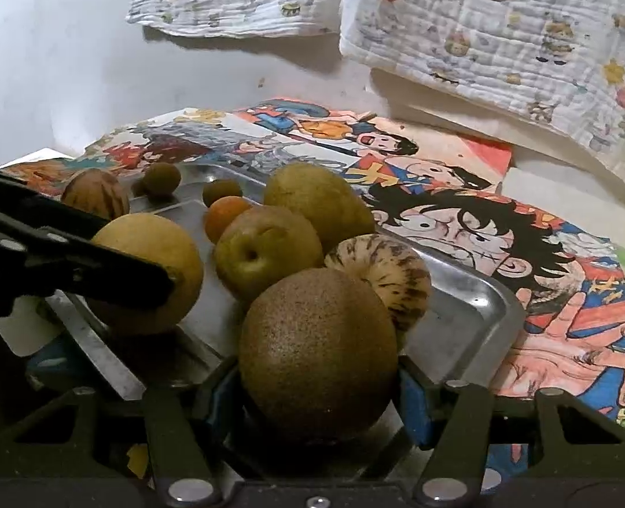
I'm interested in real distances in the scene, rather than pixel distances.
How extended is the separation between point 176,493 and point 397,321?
0.468 feet

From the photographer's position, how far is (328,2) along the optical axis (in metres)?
0.534

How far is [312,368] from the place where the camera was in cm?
11.4

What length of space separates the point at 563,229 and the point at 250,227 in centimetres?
30.5

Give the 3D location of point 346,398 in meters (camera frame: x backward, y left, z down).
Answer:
(-0.116, -0.009, 0.041)

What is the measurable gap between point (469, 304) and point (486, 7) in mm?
387

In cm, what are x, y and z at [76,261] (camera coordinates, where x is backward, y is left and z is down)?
(-12.1, 7.4, 0.2)

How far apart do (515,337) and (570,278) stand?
0.117 meters

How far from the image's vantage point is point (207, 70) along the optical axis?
0.728 m

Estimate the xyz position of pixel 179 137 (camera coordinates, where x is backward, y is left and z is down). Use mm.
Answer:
(-443, 144, -126)

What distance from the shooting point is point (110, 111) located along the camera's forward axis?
0.943 m

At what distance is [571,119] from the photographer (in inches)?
16.56

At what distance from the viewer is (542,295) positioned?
0.259 meters

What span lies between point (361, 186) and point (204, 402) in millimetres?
322

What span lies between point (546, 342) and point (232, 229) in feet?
0.565

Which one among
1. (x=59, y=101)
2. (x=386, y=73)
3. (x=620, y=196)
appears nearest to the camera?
(x=620, y=196)

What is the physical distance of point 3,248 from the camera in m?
0.088

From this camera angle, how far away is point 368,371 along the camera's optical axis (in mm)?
120

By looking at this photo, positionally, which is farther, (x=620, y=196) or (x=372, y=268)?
(x=620, y=196)

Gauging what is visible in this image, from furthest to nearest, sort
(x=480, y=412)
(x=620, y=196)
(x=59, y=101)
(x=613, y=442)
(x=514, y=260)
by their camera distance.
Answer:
(x=59, y=101) → (x=620, y=196) → (x=514, y=260) → (x=480, y=412) → (x=613, y=442)

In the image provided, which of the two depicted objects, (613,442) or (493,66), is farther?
(493,66)

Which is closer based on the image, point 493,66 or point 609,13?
point 609,13

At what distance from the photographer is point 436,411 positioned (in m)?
0.098
